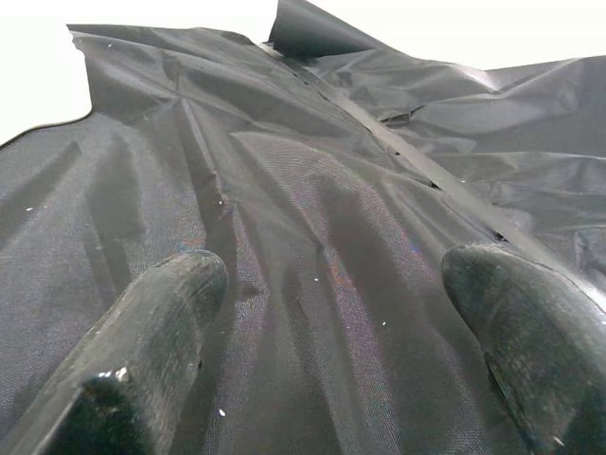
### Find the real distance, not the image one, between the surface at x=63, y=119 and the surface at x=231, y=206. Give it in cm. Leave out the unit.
13

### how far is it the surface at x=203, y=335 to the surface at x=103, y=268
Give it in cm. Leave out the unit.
6

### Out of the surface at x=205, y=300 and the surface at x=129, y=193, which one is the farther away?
surface at x=129, y=193

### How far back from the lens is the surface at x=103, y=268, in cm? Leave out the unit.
13

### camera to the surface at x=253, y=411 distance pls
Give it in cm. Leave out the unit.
9

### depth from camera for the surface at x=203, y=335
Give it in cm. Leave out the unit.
9

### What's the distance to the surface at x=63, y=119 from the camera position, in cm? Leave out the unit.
21

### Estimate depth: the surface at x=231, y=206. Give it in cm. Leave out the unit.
15

